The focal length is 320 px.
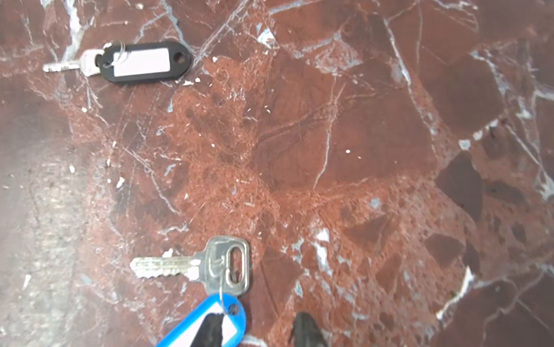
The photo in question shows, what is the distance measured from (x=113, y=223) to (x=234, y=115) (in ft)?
0.26

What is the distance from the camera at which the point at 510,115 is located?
0.18m

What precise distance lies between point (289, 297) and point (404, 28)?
0.516 feet

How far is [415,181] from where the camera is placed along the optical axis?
170 mm

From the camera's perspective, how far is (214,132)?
0.17 m

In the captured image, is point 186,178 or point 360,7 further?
point 360,7

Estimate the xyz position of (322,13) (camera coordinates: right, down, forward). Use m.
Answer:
(0.027, -0.092, 0.192)

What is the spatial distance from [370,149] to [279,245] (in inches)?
2.62

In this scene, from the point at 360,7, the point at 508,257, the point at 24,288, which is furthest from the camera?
the point at 360,7

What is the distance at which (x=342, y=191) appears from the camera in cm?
16.5

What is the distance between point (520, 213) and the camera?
17.0cm

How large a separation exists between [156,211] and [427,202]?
5.25 inches

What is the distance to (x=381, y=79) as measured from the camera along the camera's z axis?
18.3 centimetres

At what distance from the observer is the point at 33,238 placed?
14.6 cm

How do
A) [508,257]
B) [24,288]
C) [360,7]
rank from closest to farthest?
[24,288]
[508,257]
[360,7]

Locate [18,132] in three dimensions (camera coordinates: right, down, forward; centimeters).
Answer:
(-13.5, -2.0, 15.8)

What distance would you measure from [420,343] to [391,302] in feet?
0.06

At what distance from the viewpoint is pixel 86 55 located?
0.17 meters

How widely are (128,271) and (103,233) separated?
2.1 cm

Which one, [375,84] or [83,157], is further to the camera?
[375,84]

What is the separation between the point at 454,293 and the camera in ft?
0.52

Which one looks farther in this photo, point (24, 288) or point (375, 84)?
point (375, 84)

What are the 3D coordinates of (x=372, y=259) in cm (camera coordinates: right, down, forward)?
(4.4, 3.7, 15.8)
